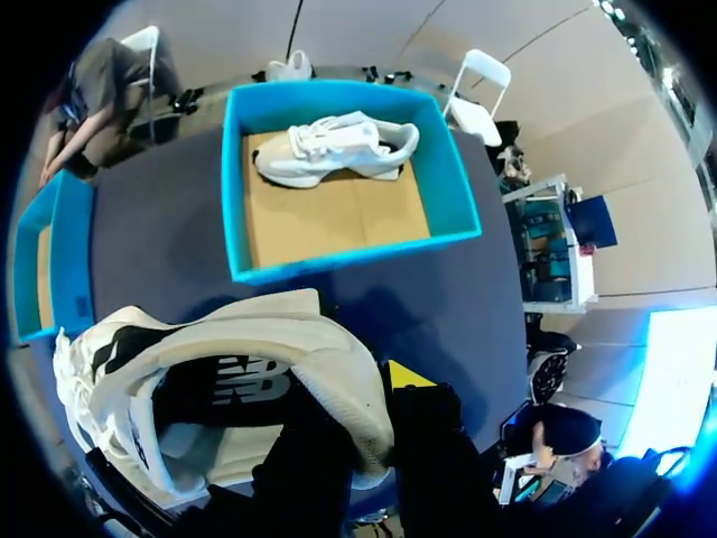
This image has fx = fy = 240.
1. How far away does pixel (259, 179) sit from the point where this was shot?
36.2 centimeters
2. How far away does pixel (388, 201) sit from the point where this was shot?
45.6 centimeters
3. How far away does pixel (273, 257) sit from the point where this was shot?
36.8 centimeters
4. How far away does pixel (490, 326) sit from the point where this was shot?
54.6 centimeters
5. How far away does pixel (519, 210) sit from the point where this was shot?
131.9 centimeters
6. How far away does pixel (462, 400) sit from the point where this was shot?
50.1 centimeters
